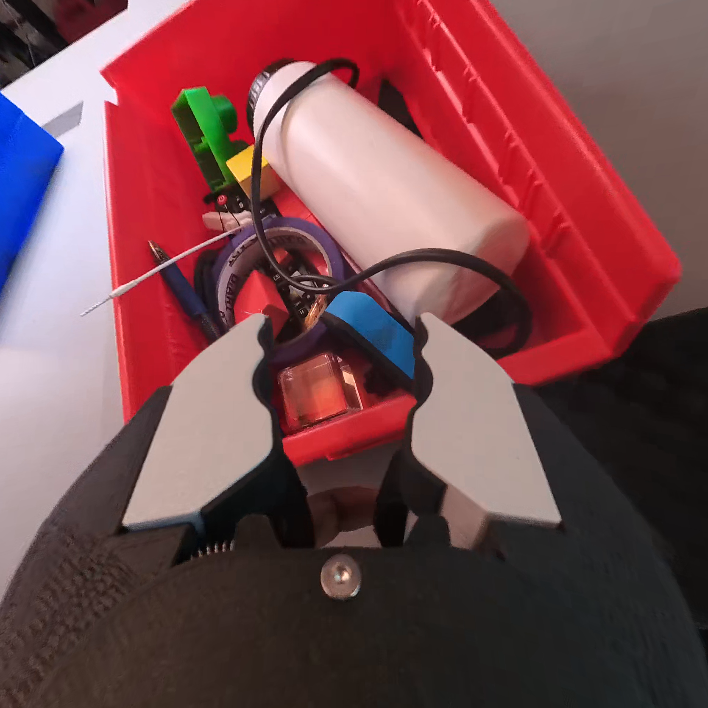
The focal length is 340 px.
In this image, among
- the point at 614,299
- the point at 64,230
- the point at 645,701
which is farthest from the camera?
the point at 64,230

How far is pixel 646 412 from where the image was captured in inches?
6.59

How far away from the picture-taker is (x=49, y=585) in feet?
0.171

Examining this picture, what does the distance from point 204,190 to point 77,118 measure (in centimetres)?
35.1

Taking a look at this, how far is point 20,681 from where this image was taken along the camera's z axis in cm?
4.3

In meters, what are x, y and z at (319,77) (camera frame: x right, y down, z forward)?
(-0.022, -0.166, 0.198)

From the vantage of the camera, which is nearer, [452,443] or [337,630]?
[337,630]

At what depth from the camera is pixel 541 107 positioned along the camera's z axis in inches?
5.18

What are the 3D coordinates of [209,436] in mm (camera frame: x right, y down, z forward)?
(-33, 18, 76)

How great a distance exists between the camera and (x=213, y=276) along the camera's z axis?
0.225 meters

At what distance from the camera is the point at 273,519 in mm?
147

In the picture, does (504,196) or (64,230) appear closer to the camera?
(504,196)

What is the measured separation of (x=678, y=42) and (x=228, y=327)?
0.341 metres

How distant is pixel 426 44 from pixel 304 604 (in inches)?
11.11

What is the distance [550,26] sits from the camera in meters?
0.247

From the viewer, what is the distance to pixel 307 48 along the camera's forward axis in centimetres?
24.4

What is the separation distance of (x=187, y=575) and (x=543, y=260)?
17.9cm

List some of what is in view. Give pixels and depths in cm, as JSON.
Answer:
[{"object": "red bin", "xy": [511, 119], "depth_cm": 15.2}]
